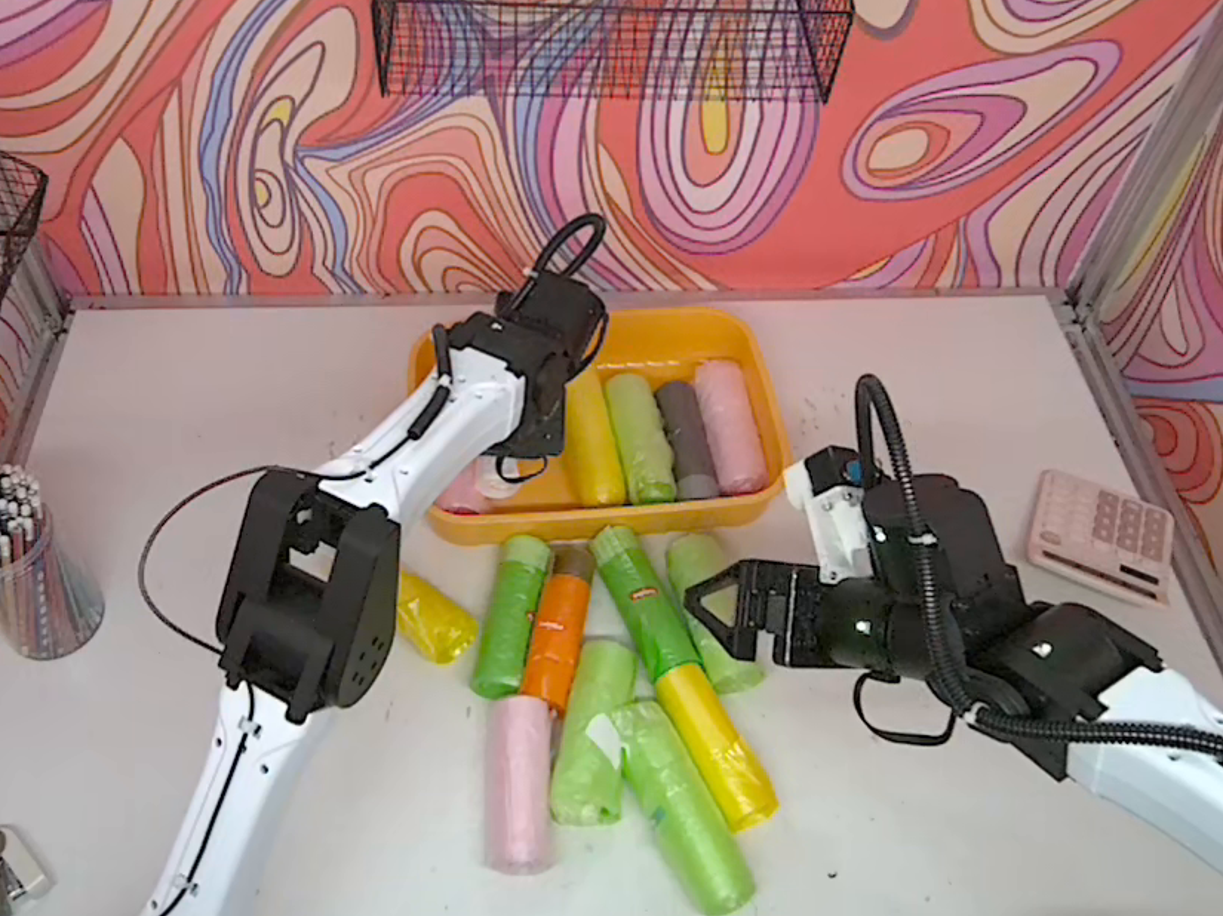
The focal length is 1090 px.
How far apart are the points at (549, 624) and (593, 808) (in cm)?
16.2
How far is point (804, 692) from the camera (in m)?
0.927
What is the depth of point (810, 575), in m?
0.705
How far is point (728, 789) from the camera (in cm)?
84.7
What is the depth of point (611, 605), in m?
0.971
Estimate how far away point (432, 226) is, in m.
1.185
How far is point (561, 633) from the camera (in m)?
0.922
